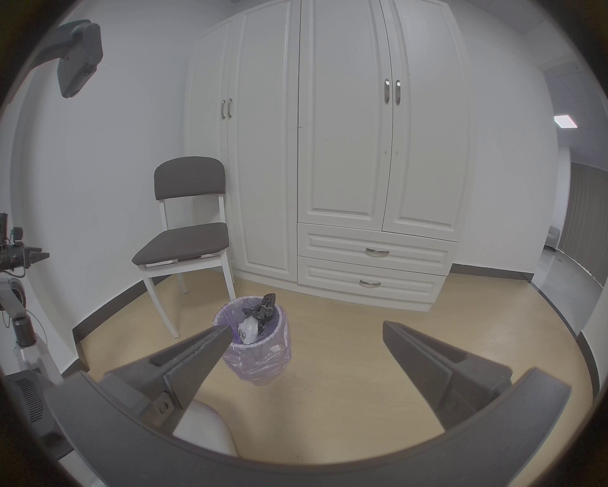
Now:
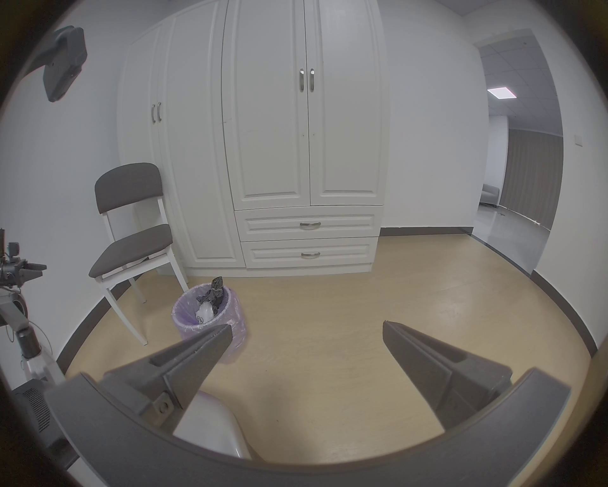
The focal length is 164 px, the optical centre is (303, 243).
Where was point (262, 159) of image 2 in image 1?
[337, 172]
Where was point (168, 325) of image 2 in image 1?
[204, 323]
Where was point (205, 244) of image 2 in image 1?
[260, 251]
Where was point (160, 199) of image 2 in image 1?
[221, 196]
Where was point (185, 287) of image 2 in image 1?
[232, 292]
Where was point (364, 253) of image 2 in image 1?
[427, 291]
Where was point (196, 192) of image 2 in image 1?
[260, 196]
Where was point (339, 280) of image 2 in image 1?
[394, 315]
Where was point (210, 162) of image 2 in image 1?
[279, 168]
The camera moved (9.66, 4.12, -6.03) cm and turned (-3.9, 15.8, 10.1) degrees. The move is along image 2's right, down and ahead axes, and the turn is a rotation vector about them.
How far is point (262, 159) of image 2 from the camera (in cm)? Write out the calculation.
In image 1: (337, 172)
Lens distortion: too large to triangulate
Depth ~ 70.8 cm
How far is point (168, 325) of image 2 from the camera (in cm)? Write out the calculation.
In image 1: (204, 323)
Lens distortion: too large to triangulate
Depth ~ 65.0 cm
